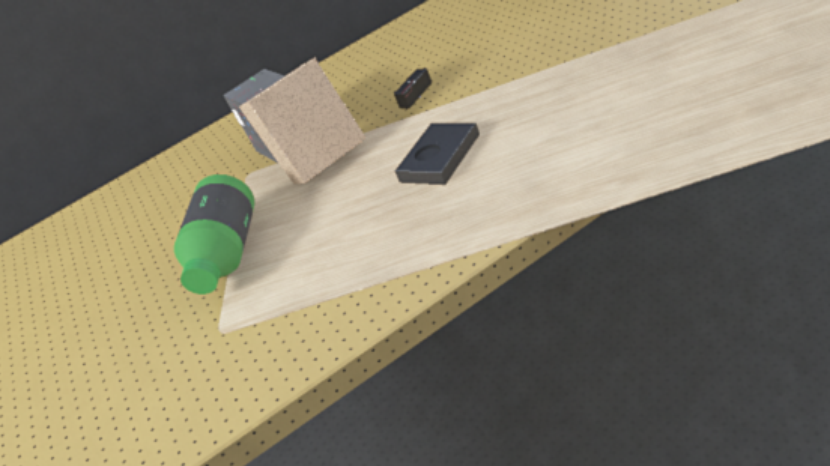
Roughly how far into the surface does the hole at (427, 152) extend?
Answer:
4 mm
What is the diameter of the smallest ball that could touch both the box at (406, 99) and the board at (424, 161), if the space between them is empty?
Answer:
73 mm
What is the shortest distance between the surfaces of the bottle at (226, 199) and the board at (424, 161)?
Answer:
141 mm
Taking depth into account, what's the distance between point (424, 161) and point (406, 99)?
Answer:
136 mm
